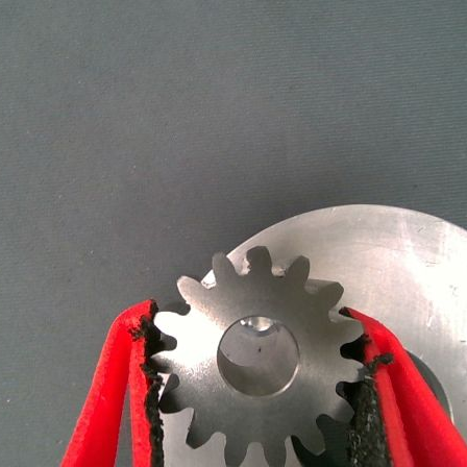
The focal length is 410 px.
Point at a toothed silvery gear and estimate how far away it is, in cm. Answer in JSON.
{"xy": [256, 398], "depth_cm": 7.6}
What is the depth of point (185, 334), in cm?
7.8
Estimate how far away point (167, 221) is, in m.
0.137
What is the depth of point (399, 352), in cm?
7.6
